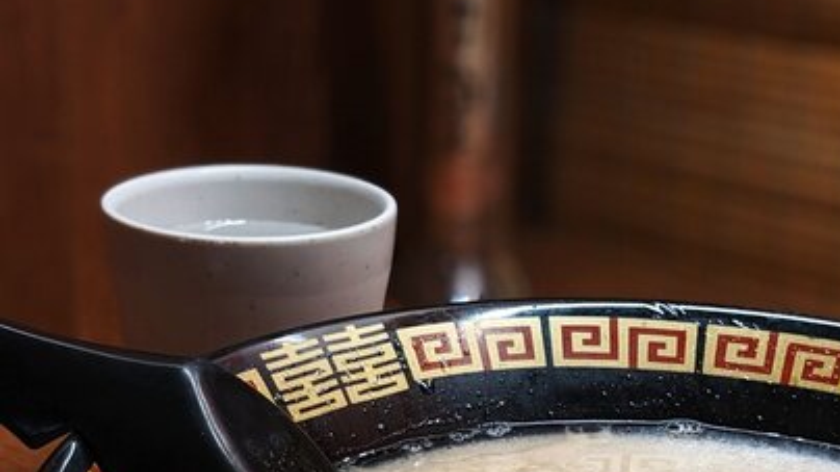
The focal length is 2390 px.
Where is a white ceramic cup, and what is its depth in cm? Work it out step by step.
Location: (244, 252)
Opposite edges: (113, 265), (394, 236)
Apparent size = √((394 − 113)² + (265 − 236)²) = 282 px
Actual size ≈ 6.8 cm
Distance = focal length × actual size / apparent size = 2390 × 6.8 / 282 = 57.6 cm
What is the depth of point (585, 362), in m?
0.56
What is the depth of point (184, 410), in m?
0.47
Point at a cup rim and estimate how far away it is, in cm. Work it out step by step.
Location: (248, 173)
Opposite edges: (100, 198), (396, 202)
Apparent size = √((396 − 100)² + (202 − 198)²) = 296 px
Actual size ≈ 7.6 cm
Distance = focal length × actual size / apparent size = 2390 × 7.6 / 296 = 61.4 cm
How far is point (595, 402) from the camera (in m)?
0.57
